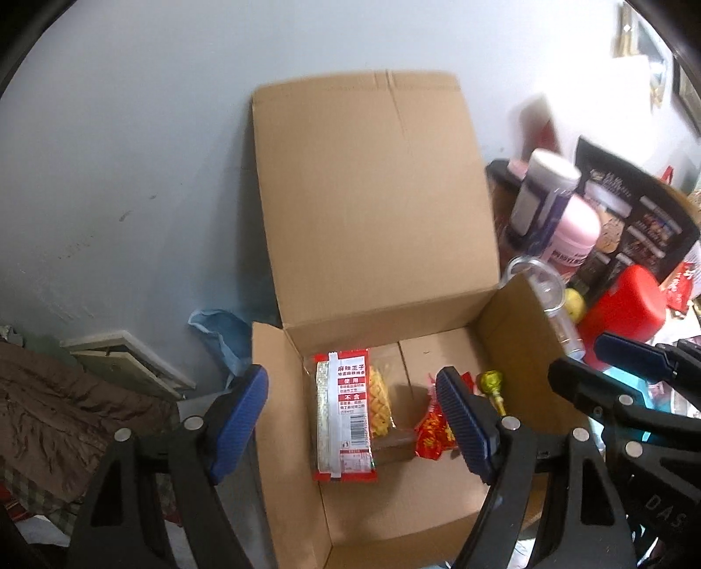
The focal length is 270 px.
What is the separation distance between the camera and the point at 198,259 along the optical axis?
1.212 ft

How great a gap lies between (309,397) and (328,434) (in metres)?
0.066

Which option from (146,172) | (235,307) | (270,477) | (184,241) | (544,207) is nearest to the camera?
(270,477)

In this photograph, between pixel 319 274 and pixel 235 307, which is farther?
pixel 235 307

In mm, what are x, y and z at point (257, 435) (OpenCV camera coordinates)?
(-64, 98, 162)

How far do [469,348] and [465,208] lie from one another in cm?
17.1

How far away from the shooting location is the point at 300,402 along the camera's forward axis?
25.8cm

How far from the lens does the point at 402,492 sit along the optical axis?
0.727 feet

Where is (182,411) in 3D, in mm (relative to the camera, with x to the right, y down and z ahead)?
(-432, 298, 548)

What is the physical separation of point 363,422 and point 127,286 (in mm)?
473

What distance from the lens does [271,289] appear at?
0.448 meters

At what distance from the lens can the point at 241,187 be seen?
29.5cm

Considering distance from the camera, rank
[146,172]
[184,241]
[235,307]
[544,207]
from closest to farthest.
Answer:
[544,207] → [146,172] → [184,241] → [235,307]

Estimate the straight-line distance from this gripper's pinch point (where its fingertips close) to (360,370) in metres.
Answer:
0.139

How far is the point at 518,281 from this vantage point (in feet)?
0.760

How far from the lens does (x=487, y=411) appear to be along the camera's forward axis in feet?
0.254

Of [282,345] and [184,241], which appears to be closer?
[282,345]

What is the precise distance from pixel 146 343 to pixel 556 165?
83.5 cm

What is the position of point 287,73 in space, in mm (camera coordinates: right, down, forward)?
(-63, -224, 197)

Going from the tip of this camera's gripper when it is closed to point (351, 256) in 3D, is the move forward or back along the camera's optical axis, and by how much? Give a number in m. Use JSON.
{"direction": "forward", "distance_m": 0.107}

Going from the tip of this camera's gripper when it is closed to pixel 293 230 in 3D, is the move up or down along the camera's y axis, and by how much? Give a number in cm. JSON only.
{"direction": "up", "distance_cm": 9.3}

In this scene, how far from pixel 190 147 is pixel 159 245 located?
17.1 centimetres

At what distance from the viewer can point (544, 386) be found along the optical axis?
0.198 meters

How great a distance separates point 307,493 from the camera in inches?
7.41

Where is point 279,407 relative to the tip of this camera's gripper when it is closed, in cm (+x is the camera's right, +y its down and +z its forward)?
(-5.6, 5.6, 6.9)

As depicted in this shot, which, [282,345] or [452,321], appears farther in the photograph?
[452,321]

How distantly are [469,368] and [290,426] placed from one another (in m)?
0.216
